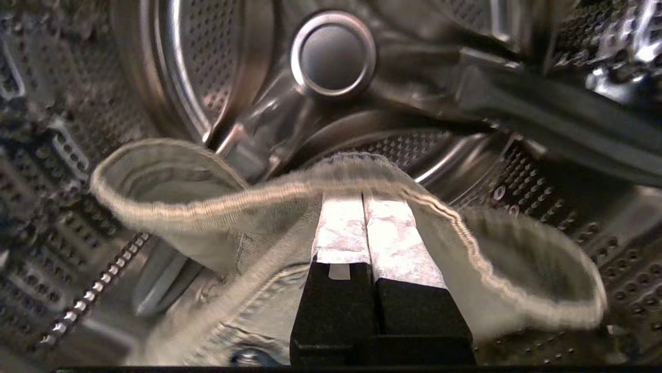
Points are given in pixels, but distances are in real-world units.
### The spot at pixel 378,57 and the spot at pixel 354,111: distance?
Approx. 3.5 inches.

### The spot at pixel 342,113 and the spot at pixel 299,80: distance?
Approx. 3.4 inches.

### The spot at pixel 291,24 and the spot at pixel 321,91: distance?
Approx. 4.1 inches.

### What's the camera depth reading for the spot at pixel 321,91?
Approx. 20.7 inches.

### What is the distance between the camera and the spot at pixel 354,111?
Approx. 21.2 inches.

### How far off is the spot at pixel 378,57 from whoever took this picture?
Approx. 19.7 inches.

